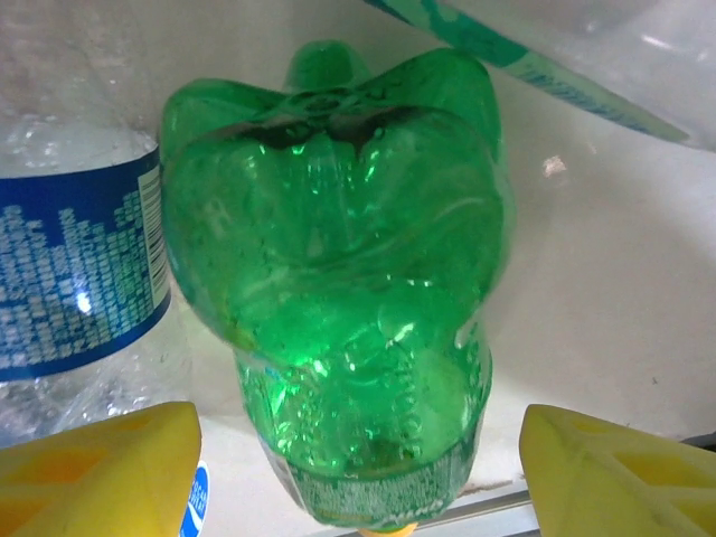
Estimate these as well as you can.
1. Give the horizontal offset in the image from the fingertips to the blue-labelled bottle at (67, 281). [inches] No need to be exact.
left by 2 in
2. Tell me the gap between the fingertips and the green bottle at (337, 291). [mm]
34 mm
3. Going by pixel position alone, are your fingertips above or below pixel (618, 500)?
above
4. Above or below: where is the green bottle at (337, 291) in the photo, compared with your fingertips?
above
